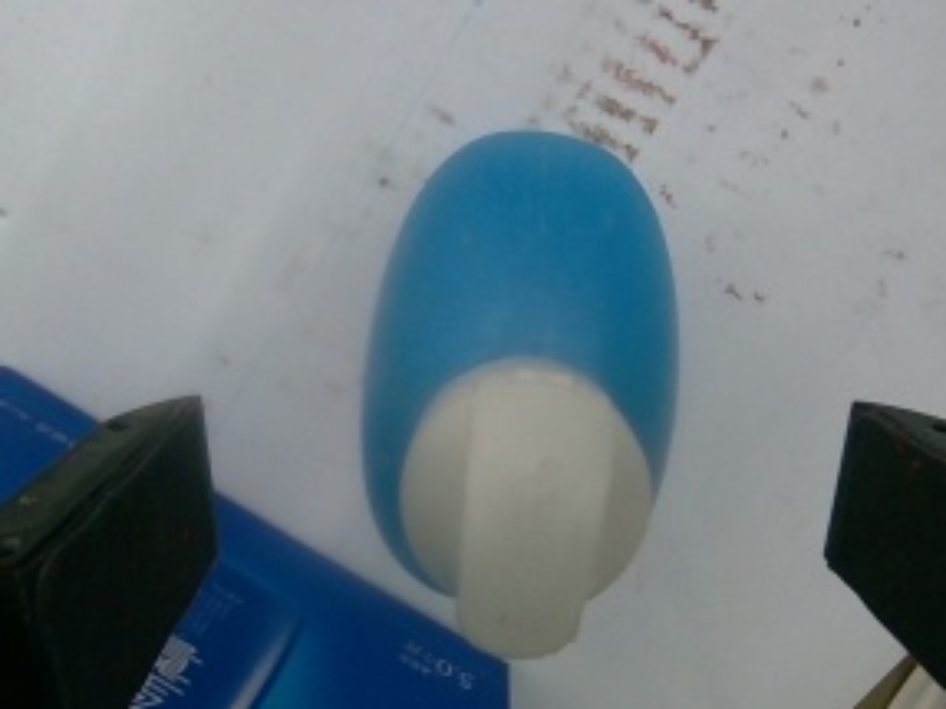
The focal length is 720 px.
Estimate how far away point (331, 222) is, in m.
0.273
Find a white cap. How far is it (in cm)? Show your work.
Pixel: (529, 479)
Opposite edges: (453, 383), (589, 597)
Apparent span = √((589 - 453)² + (597 - 383)²) = 254 px
Real span ≈ 3.2 cm
Distance from the camera = focal length · real span / apparent span = 720 · 3.2 / 254 = 9.1 cm
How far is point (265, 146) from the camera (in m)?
0.267
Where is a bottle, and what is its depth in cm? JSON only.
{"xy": [519, 407], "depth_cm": 9.0}
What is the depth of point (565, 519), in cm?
8.4
